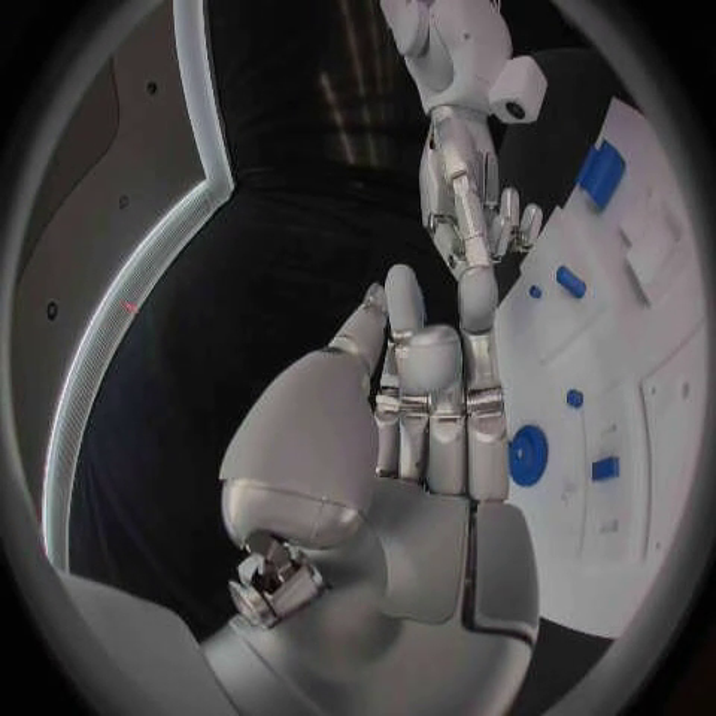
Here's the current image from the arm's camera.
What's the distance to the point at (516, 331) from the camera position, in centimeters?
Its depth is about 26.9 centimeters.
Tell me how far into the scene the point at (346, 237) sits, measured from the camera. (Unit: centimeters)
The depth is 101.3 centimeters.
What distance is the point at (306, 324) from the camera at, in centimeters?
The camera is 78.4 centimeters from the point at (306, 324).
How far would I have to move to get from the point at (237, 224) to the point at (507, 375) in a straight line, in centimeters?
Somewhere around 157.9 centimeters.
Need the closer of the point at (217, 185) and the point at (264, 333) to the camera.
The point at (264, 333) is closer.
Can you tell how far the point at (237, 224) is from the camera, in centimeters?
I'd estimate 111.8 centimeters.
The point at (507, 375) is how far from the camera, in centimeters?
About 27.8 centimeters from the camera.
